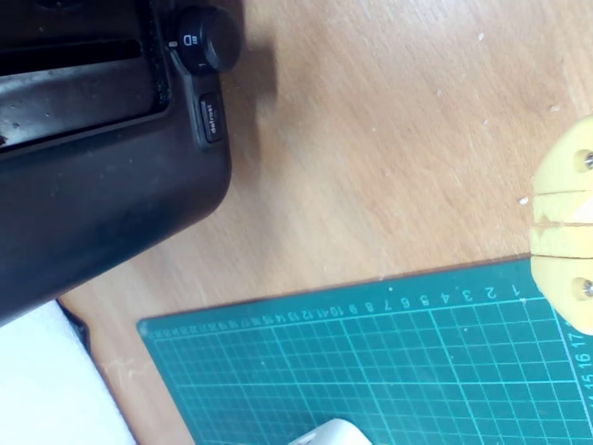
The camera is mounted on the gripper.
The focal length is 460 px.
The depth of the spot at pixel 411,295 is thirty-four centimetres.
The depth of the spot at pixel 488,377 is thirty-three centimetres.
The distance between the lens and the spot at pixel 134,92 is twenty-six centimetres.
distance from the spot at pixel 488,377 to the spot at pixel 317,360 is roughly fourteen centimetres
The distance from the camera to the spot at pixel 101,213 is twenty-five centimetres.
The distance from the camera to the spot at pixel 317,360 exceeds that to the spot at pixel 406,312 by six centimetres.
